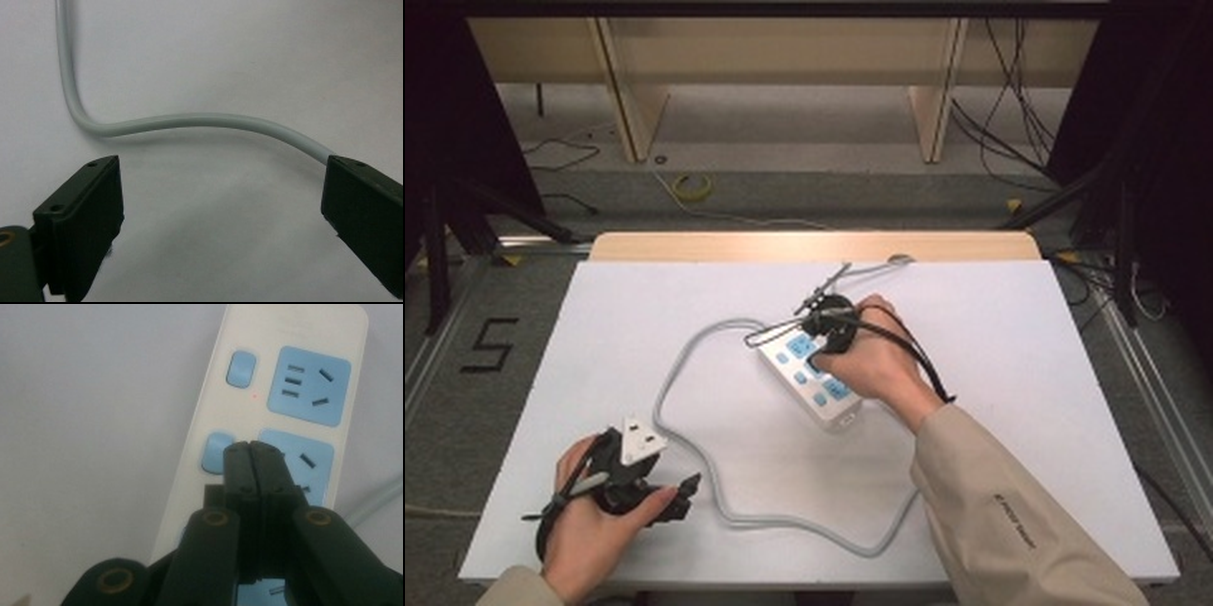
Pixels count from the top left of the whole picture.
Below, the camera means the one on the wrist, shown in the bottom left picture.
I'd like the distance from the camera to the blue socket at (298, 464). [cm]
13.8
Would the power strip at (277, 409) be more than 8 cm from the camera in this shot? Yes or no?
Yes.
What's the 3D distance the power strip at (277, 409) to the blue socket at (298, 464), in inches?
1.1
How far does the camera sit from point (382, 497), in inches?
6.2
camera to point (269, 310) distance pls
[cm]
15.2
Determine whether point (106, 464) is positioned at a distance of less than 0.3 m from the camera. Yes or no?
Yes.
